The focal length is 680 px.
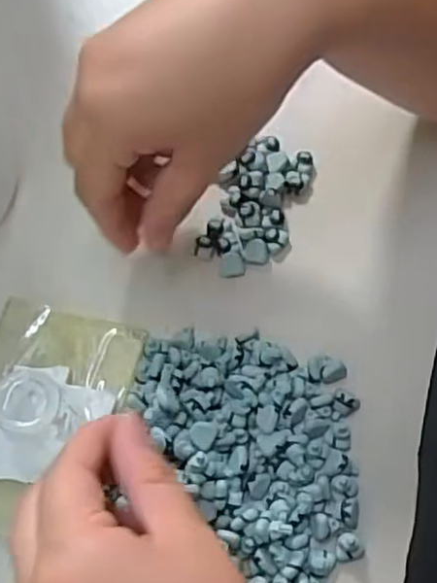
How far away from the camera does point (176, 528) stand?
0.205 metres

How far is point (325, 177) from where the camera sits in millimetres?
359

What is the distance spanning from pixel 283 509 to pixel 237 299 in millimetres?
107

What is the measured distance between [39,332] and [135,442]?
0.362ft

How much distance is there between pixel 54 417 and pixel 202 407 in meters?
0.063

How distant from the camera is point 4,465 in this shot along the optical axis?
0.951 ft

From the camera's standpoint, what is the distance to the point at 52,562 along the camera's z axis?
178 mm

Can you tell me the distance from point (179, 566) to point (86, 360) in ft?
0.458

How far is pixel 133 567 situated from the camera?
18.3 centimetres

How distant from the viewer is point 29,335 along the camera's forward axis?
0.317 m

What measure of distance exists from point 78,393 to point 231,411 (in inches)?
2.76

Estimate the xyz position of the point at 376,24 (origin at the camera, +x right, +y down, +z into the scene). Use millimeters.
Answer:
(57, -93, 266)

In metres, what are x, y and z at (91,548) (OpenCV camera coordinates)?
(-0.036, 0.073, 0.183)

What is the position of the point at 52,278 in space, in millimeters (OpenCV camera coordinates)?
(-80, -3, 337)

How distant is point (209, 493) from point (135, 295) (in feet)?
0.349

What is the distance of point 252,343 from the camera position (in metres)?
0.311

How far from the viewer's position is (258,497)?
0.281 meters

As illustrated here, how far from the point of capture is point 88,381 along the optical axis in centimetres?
30.7
